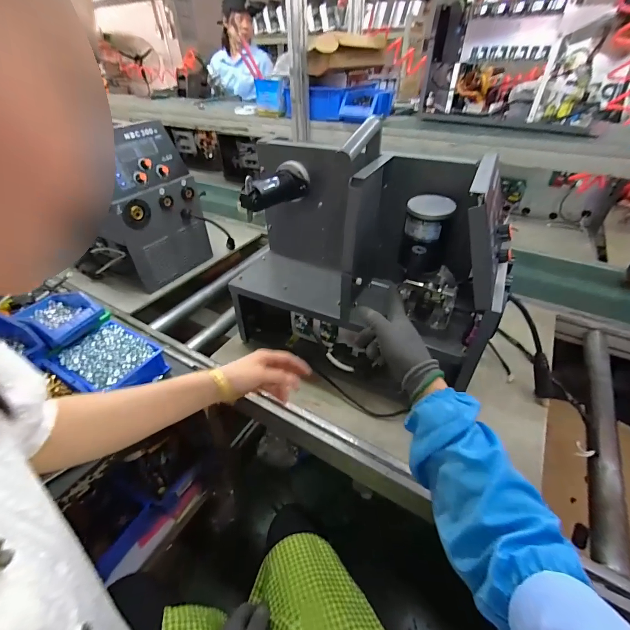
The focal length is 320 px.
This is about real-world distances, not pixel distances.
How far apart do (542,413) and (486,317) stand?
326 millimetres

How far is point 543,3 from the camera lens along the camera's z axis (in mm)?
721

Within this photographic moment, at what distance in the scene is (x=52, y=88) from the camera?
14.5cm

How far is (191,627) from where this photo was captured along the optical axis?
518mm

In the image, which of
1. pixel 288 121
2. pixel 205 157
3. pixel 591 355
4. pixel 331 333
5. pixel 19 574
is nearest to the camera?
pixel 19 574

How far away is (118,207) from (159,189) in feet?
0.418

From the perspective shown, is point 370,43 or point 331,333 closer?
point 331,333

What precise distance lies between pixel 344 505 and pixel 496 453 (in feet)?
3.374

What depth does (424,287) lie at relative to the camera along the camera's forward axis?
20.92 inches

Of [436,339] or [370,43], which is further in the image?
[370,43]

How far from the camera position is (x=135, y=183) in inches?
33.96

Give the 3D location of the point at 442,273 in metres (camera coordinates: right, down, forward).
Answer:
(0.227, -0.074, 0.573)

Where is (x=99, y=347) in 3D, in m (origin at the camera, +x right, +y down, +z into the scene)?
(-0.474, 0.072, 0.709)

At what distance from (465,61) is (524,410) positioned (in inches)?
35.12

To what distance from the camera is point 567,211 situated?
1297 mm

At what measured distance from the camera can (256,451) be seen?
1319 mm

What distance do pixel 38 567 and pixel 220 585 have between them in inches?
33.87

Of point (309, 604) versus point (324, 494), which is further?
point (324, 494)

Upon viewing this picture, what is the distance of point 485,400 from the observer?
0.711m

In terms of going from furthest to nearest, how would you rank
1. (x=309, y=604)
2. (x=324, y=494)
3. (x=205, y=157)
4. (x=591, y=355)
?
(x=205, y=157), (x=324, y=494), (x=591, y=355), (x=309, y=604)

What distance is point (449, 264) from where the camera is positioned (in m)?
0.612

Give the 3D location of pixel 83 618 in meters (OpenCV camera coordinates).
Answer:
(-0.199, 0.261, 0.277)

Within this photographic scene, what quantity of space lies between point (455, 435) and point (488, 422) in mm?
366
